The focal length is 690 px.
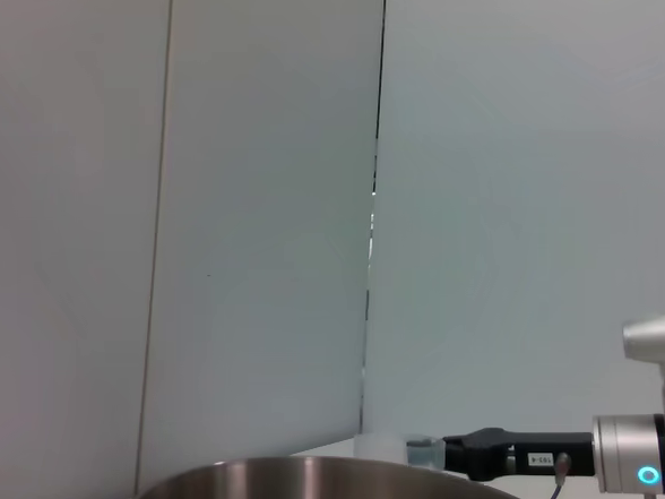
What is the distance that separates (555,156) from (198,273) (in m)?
0.446

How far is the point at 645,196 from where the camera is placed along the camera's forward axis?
78.1 cm

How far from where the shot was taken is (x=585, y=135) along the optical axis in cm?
81.8

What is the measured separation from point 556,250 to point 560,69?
8.53 inches

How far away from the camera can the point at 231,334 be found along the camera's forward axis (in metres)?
0.733

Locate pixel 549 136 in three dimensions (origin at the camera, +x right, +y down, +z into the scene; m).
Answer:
(0.259, -0.136, 0.839)

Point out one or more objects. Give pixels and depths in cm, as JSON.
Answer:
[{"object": "cup", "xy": [380, 446], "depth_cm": 87.6}]

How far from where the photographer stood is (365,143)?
93.8 centimetres

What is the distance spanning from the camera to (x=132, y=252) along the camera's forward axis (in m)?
0.623

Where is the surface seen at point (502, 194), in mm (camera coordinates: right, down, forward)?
(211, -69, 865)

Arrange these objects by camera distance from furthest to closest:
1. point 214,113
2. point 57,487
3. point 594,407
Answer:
point 594,407 → point 214,113 → point 57,487

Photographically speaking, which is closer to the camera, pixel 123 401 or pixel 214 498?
pixel 214 498

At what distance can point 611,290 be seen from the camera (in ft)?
2.601

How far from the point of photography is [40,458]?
556mm

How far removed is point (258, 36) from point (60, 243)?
0.329m

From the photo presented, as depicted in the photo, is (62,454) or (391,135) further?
(391,135)

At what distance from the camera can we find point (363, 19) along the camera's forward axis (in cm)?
92.5

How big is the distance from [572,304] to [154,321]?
477 mm
